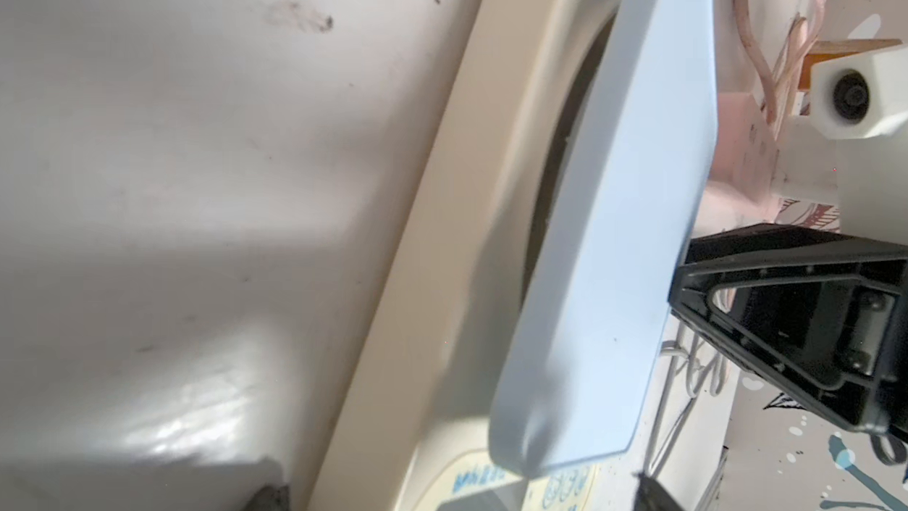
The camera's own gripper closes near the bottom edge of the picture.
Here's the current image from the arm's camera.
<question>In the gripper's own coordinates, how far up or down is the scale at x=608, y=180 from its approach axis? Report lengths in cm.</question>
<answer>Up: 5.3 cm</answer>
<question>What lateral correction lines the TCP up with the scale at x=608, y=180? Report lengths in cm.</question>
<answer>Right: 3.0 cm</answer>
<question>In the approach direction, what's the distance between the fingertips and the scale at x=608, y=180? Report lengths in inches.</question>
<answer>Approximately 1.0 in</answer>
